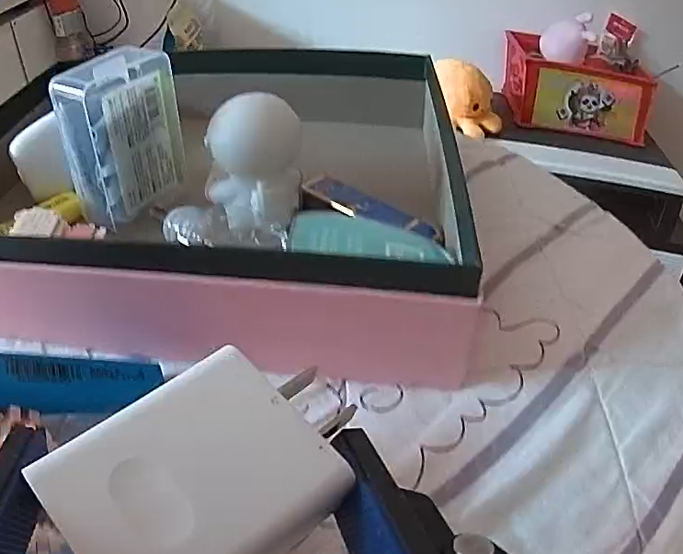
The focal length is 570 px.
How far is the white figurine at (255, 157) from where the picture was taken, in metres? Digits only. 0.258
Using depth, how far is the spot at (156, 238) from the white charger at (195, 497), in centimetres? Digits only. 21.4
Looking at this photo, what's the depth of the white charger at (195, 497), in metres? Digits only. 0.086
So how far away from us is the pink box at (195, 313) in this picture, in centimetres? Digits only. 20.5
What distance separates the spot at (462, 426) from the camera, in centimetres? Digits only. 20.2
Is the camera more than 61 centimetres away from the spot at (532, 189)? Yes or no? no
